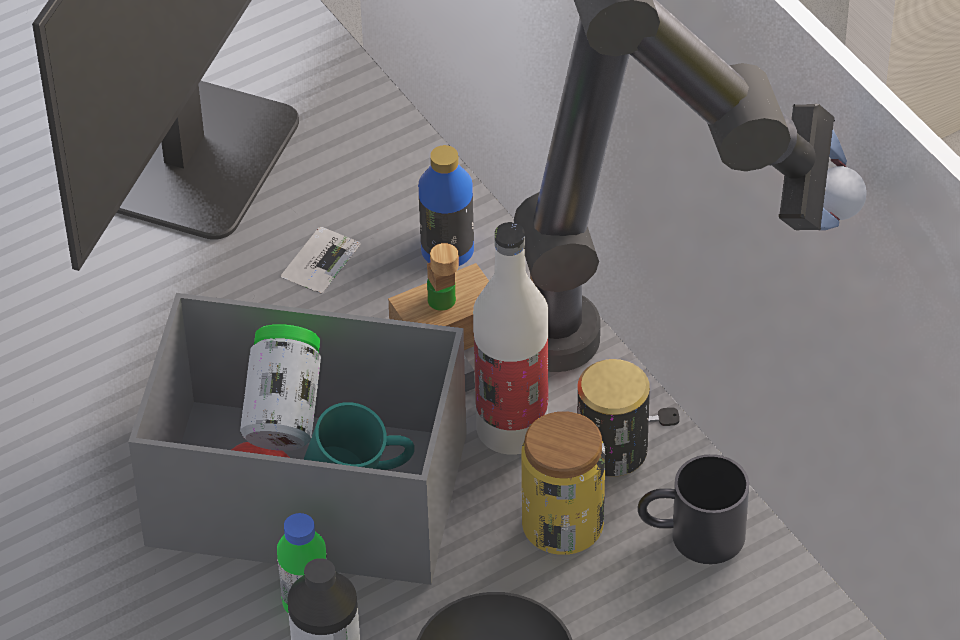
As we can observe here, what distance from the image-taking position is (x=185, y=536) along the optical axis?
333.9cm

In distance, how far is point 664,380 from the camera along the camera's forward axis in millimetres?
4210

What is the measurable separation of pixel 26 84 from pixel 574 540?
0.935 metres

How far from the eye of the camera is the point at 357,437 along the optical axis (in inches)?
130.19

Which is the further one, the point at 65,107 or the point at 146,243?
the point at 146,243

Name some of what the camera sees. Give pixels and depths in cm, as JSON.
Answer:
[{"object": "card", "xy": [320, 260], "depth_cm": 362.1}, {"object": "bottle", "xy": [323, 604], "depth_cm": 316.4}]

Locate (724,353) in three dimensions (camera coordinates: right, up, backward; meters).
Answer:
(0.299, -0.041, -4.012)

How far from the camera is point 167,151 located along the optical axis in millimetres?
3694

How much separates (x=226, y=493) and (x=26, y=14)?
86.7 cm

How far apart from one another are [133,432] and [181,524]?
132 millimetres

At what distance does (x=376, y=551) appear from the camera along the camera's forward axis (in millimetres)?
3300

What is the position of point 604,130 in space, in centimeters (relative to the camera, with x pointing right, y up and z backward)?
(12.5, 19.0, -327.6)

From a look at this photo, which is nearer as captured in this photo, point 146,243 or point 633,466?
point 633,466

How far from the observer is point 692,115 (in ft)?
12.488

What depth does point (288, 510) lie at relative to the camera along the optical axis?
3275mm

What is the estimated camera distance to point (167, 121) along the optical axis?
3589 mm

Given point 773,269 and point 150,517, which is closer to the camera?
point 150,517

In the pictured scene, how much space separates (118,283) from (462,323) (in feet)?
1.300
